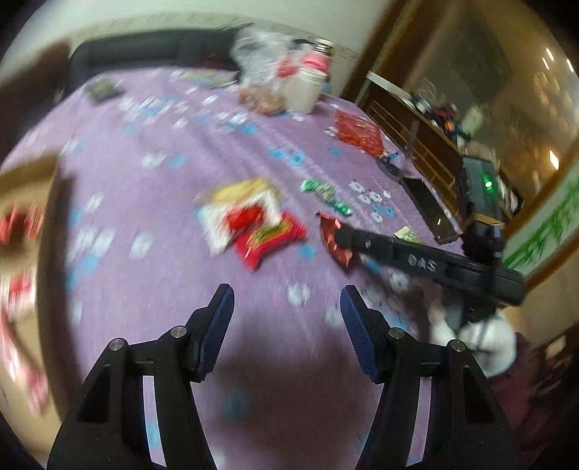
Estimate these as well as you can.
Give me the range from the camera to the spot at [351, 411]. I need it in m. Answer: 0.138 m or so.
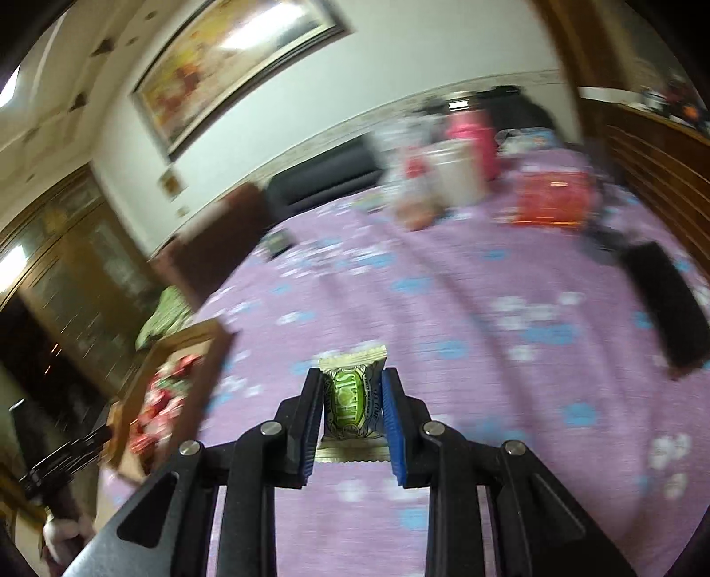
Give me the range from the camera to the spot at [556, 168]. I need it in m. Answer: 0.350 m or so.
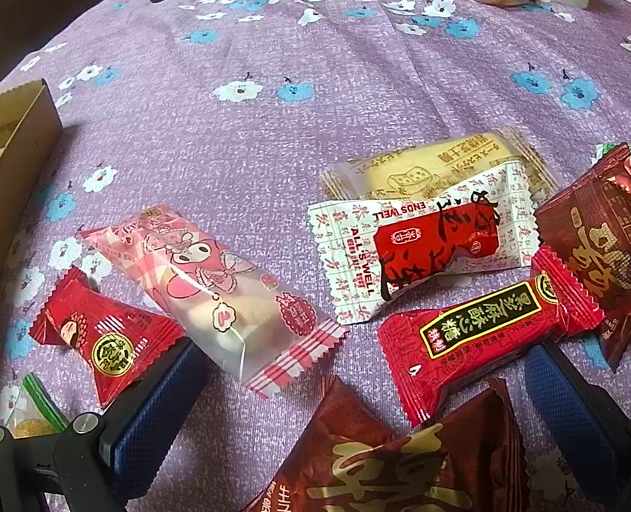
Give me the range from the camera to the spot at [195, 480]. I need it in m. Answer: 0.098 m or so.
